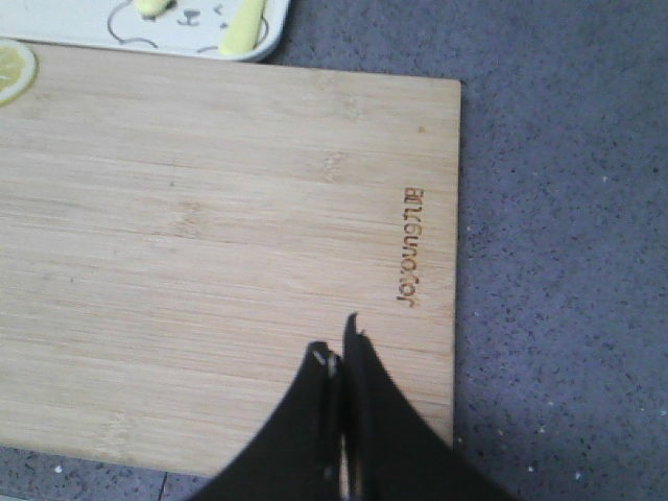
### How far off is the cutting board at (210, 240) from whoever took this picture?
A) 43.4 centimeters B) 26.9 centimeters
B

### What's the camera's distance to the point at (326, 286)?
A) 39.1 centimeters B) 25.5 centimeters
B

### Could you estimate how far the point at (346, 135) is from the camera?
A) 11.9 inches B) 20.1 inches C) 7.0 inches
A

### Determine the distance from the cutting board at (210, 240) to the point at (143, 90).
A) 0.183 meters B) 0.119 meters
B

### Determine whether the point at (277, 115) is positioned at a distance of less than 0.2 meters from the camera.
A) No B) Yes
A

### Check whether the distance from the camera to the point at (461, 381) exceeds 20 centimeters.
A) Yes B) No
A

